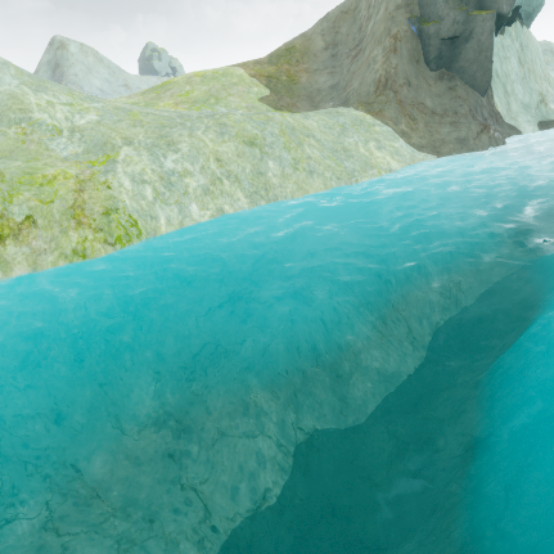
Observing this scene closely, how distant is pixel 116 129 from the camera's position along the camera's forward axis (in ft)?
66.9

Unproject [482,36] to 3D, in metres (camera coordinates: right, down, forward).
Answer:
(14.01, -16.31, 26.97)

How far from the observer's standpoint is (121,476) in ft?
40.0

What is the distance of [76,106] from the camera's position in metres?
21.0

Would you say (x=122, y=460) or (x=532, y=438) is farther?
(x=122, y=460)

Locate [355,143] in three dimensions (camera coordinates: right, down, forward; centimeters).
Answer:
(468, -786, 2396)

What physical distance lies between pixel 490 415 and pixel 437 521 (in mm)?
3015

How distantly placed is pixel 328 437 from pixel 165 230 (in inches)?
408

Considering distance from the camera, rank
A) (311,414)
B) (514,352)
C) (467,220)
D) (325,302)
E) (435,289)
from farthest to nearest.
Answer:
(467,220)
(435,289)
(325,302)
(311,414)
(514,352)

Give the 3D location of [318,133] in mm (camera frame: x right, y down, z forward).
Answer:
(2404, -8149, 23244)

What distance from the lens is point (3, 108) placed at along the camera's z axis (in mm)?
19441

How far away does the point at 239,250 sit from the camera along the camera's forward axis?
18060mm

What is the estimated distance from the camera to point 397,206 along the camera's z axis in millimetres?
21213

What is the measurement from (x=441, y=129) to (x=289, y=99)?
11726 mm

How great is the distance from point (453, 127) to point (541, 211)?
8212 millimetres

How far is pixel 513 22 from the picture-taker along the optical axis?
30857 millimetres

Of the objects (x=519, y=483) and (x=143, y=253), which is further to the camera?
(x=143, y=253)

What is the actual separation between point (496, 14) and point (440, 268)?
2052 centimetres

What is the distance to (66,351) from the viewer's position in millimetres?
13607

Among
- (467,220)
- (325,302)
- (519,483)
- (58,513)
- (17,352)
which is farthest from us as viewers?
(467,220)

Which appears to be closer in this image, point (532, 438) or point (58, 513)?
point (532, 438)

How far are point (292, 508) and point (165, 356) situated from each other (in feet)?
21.7

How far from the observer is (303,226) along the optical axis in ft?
63.5
